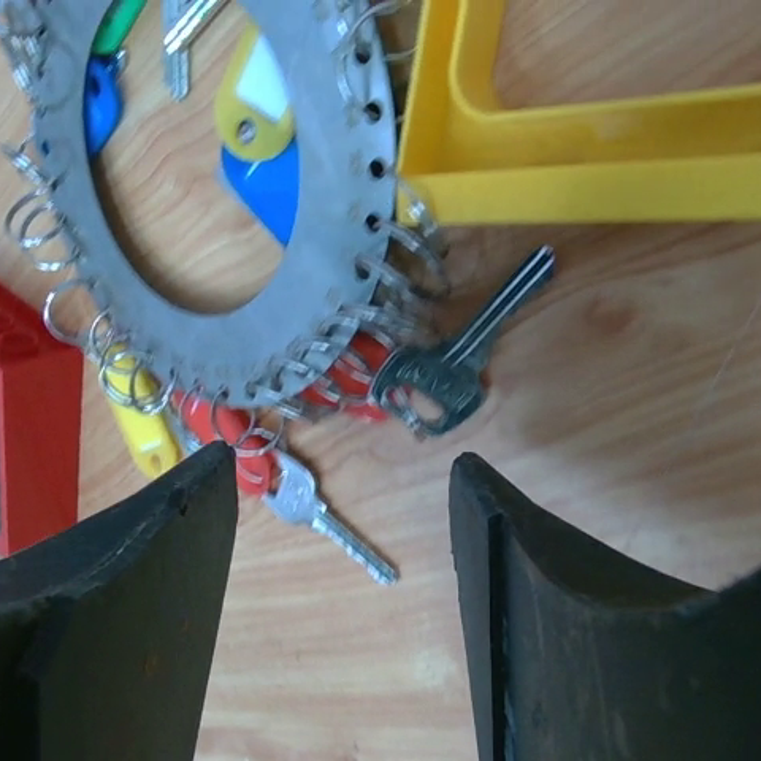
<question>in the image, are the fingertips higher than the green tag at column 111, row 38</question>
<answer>no</answer>
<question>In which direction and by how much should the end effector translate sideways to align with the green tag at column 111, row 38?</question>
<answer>left 6.6 cm</answer>
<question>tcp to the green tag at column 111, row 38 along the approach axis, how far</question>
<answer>about 11.0 cm</answer>
